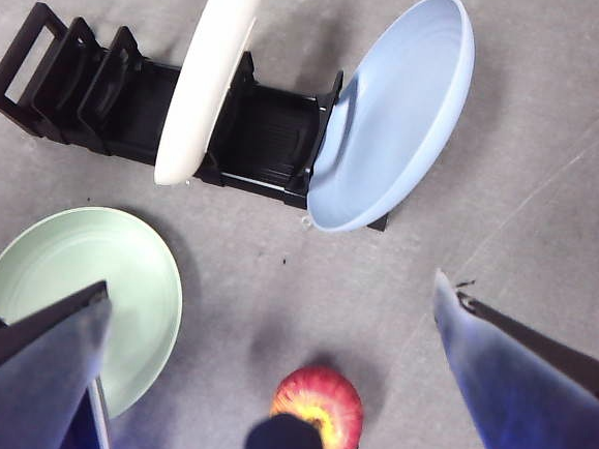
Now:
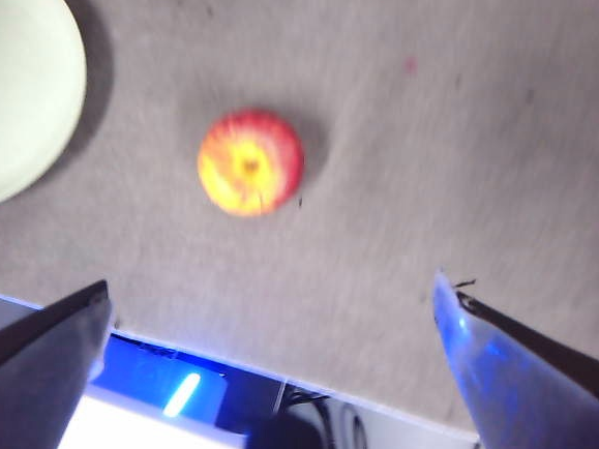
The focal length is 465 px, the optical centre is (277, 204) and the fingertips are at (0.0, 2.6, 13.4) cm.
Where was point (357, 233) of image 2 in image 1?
out of view
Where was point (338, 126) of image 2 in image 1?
[394, 373]
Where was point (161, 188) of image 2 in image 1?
[232, 421]
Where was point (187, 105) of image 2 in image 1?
[260, 341]
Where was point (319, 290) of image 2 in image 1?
out of view
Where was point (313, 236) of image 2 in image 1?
out of view
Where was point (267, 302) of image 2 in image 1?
out of view
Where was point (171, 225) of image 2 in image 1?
out of view
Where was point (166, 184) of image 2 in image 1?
[236, 416]
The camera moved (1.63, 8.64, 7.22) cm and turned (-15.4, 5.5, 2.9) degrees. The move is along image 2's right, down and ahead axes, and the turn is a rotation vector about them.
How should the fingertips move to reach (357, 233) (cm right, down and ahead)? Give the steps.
In image 1: out of view, so can't triangulate
Depth: about 34.7 cm
Right of the camera = (x - centre x) * depth / focal length = (357 - 277) * 34.7 / 465 = 6.0 cm
Down from the camera = (y - centre y) * depth / focal length = (233 - 204) * 34.7 / 465 = 2.2 cm
Offset = (right, down, depth) - fingertips = (6.0, 2.2, 34.7) - (0.0, 2.6, 13.4) = (6.0, -0.4, 21.3) cm
If I closed now, would that point be between the fingertips? no
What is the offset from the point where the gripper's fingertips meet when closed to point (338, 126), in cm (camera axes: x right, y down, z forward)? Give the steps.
In image 1: (394, 373)
Lens distortion: small
Corrected for the turn = (394, 373) rotated by (15.4, -5.5, -2.9) degrees = (347, 235)
Disparity in y = 235 - 126 = 109 px
Pixels from centre = 235 - 204 = 31 px
Depth = (focal length * move down - pixels from centre * move ahead) / disparity = (465 * 8.64 - 31 * 7.22) / 109 = (4017.6 - 223.82) / 109 = 3793.78 / 109 = 34.8 cm
Right of the camera = (x - centre x) * depth / focal length = (338 - 277) * 34.8 / 465 = 4.6 cm
Down from the camera = (y - centre y) * depth / focal length = (126 - 204) * 34.8 / 465 = -5.8 cm
Offset = (right, down, depth) - fingertips = (4.6, -5.8, 34.8) - (0.0, 2.6, 13.4) = (4.6, -8.4, 21.4) cm
If I closed now, would that point be between the fingertips? no
